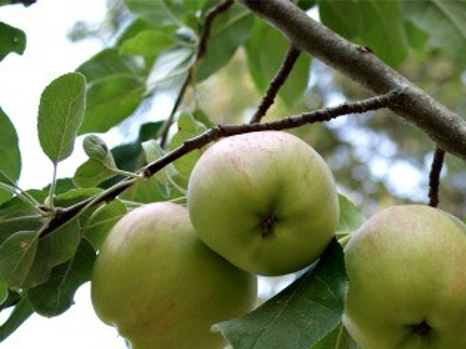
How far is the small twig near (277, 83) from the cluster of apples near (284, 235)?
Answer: ~130 mm
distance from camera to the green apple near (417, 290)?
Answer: ~608 mm
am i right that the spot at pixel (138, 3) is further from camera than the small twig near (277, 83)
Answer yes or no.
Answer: Yes
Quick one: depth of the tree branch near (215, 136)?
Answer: ~625 mm
